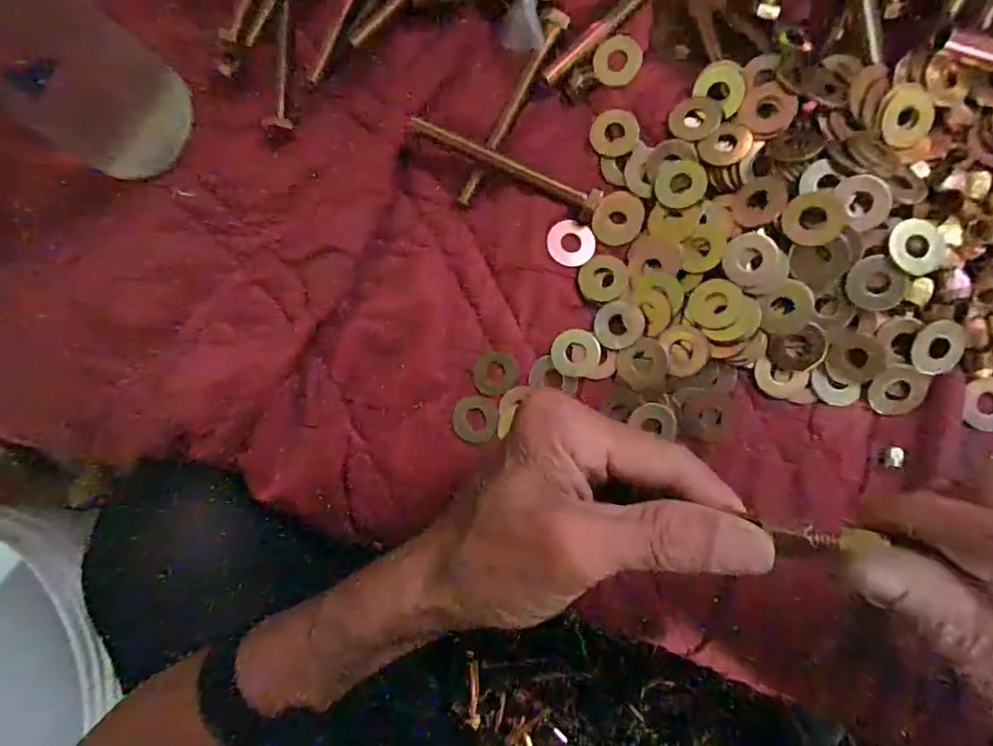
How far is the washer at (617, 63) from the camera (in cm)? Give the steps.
Edges: (618, 34), (618, 87)
True span ≈ 2.7 cm
Span in pixels = 87 − 34 = 53 px
Focal length ≈ 540 px
Depth = focal length × true span ÷ span in pixels = 540 × 2.7 ÷ 53 = 27.5 cm
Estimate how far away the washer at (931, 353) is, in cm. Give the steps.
Edges: (910, 347), (965, 347)
True span ≈ 2.5 cm
Span in pixels = 965 − 910 = 55 px
Depth = focal length × true span ÷ span in pixels = 540 × 2.5 ÷ 55 = 24.5 cm
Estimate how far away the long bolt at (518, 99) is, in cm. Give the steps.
Edges: (561, 11), (463, 206)
True span ≈ 11.3 cm
Span in pixels = √((561 − 463)² + (206 − 11)²) = 218 px
Depth = focal length × true span ÷ span in pixels = 540 × 11.3 ÷ 218 = 28.0 cm
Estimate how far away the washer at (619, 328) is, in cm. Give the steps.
Edges: (592, 325), (645, 325)
True span ≈ 2.6 cm
Span in pixels = 645 − 592 = 53 px
Depth = focal length × true span ÷ span in pixels = 540 × 2.6 ÷ 53 = 26.5 cm
